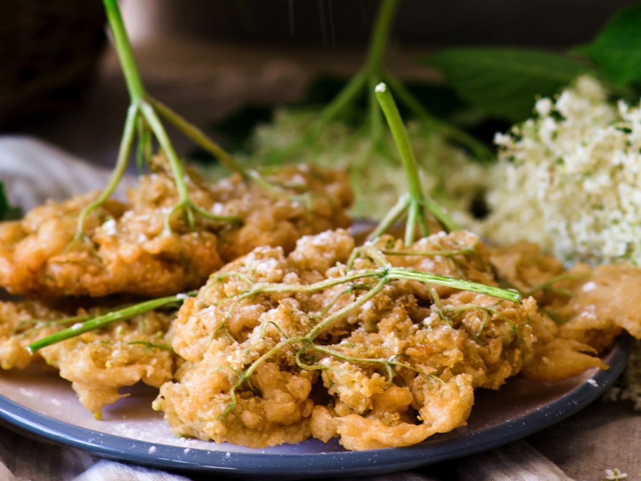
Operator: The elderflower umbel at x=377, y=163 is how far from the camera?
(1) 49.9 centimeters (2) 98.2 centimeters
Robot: (1) 49.9 centimeters
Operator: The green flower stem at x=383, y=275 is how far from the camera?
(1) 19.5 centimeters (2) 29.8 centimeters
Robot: (2) 29.8 centimeters
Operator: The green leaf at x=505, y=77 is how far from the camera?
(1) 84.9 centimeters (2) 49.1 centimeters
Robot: (2) 49.1 centimeters
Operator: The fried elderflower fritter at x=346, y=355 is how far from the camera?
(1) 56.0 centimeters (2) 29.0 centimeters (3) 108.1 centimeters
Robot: (2) 29.0 centimeters
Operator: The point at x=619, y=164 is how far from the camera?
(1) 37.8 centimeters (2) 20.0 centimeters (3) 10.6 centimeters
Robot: (1) 37.8 centimeters
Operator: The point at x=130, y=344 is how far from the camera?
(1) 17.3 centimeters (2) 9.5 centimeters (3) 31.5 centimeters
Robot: (3) 31.5 centimeters
